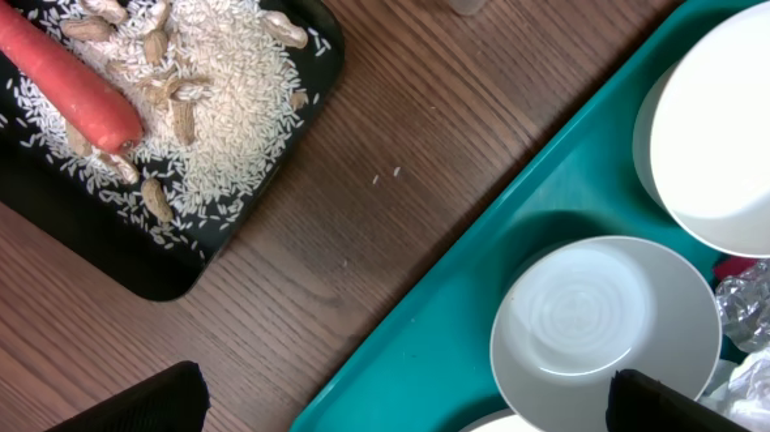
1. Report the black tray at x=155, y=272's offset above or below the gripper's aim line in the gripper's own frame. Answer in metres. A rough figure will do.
Down: 0.06 m
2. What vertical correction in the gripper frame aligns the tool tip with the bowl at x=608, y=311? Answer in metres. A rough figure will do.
Down: 0.09 m
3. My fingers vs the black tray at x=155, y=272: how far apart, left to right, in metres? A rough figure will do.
Left: 0.16 m
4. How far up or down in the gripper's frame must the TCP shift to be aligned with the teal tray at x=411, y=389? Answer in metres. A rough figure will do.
Down: 0.15 m
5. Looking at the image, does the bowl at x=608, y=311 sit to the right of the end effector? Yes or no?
Yes
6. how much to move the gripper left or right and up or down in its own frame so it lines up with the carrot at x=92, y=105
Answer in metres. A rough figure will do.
Left: 0.17 m, up: 0.04 m
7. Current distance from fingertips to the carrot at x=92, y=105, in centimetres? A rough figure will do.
24 cm
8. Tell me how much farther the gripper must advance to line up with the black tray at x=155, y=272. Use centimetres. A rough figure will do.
15 cm
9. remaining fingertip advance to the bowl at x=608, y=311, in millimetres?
145 mm
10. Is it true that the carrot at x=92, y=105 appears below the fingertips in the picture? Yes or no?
No
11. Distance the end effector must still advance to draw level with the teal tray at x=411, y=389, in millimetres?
140 mm
